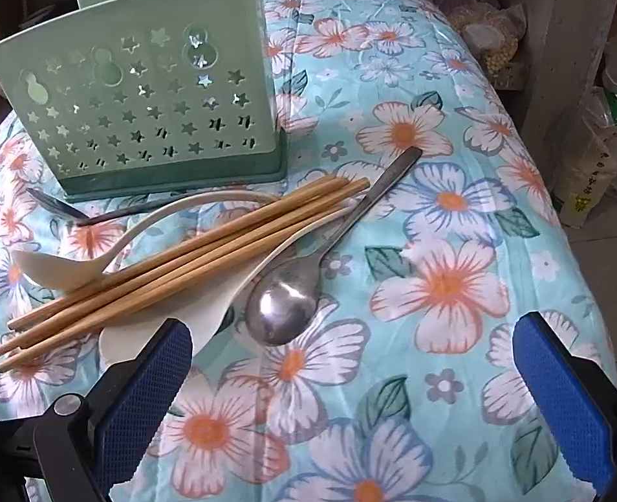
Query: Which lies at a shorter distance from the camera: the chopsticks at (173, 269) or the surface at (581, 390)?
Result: The surface at (581, 390).
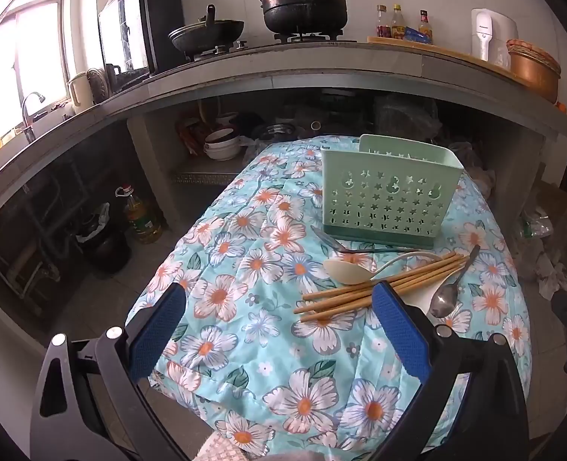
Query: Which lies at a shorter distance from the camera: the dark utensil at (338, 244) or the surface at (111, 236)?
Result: The dark utensil at (338, 244).
